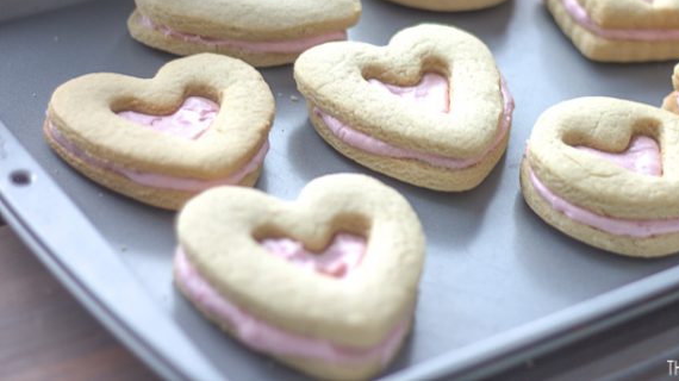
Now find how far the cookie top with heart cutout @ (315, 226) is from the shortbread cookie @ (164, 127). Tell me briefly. Approximately 6.6 cm.
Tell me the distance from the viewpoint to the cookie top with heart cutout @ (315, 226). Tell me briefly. Somewhere near 48.1 cm.
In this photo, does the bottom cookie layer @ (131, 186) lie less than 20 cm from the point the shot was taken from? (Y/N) N
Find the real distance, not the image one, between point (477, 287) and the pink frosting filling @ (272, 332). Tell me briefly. Looks like 6.6 cm.
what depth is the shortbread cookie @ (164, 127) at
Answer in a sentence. The shortbread cookie @ (164, 127) sits about 52.0 cm away.
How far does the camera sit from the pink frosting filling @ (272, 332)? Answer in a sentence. Its depth is about 45.9 cm.
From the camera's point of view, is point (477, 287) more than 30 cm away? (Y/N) Y
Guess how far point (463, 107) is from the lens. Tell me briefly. 53.2 cm or so.
